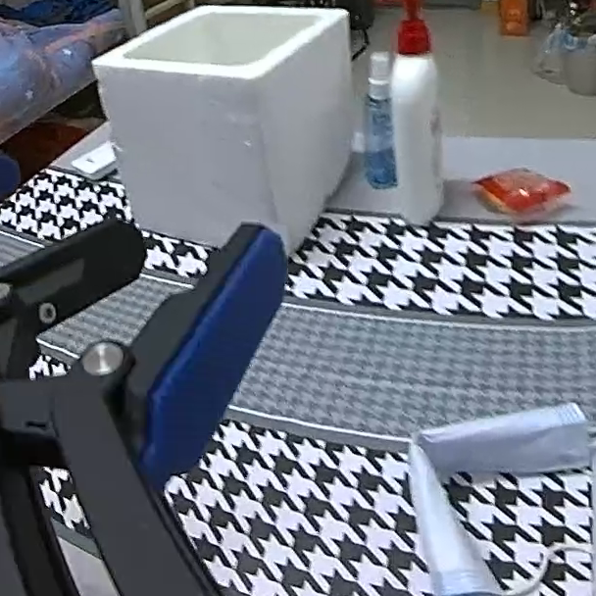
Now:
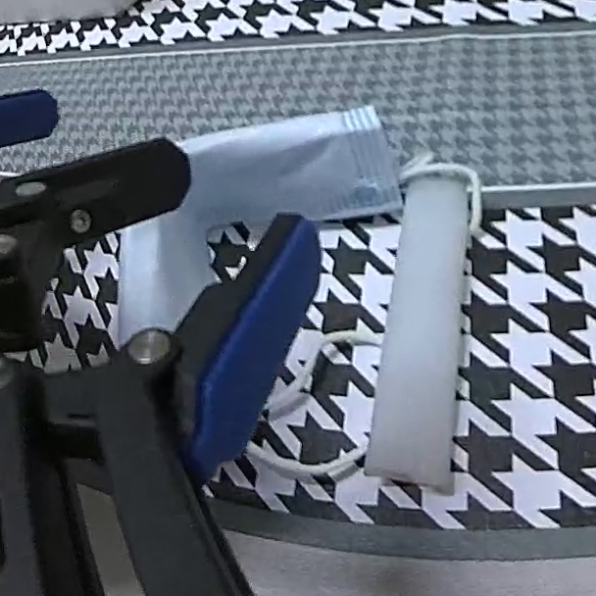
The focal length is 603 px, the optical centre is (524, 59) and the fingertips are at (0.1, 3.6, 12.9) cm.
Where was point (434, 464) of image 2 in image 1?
out of view
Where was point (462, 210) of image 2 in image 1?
out of view
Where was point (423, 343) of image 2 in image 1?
out of view
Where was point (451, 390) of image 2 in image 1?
out of view
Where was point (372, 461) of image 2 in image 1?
out of view
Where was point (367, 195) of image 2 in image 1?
[568, 458]
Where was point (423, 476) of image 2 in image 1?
out of view
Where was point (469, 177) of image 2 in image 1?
out of view
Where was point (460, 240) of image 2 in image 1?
out of view
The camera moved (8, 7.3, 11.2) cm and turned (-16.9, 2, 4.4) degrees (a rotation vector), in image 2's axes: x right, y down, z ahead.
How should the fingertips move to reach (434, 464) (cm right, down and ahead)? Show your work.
Same point in image 1: out of view, so can't triangulate
Depth ≈ 13.2 cm
Right of the camera ≈ -2.4 cm
Down from the camera ≈ 10.7 cm
From the fingertips = (right, down, depth) - fingertips = (-2.4, 10.7, 13.2) - (0.1, 3.6, 12.9) = (-2.5, 7.1, 0.3) cm
Between the fingers? no
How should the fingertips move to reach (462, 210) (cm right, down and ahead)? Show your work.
Same point in image 1: out of view, so can't triangulate
Depth ≈ 20.2 cm
Right of the camera = (x - centre x) · depth / focal length = (462 - 524) · 20.2 / 603 = -2.1 cm
Down from the camera = (y - centre y) · depth / focal length = (210 - 59) · 20.2 / 603 = 5.1 cm
From the fingertips = (right, down, depth) - fingertips = (-2.1, 5.1, 20.2) - (0.1, 3.6, 12.9) = (-2.2, 1.5, 7.3) cm
Between the fingers? no
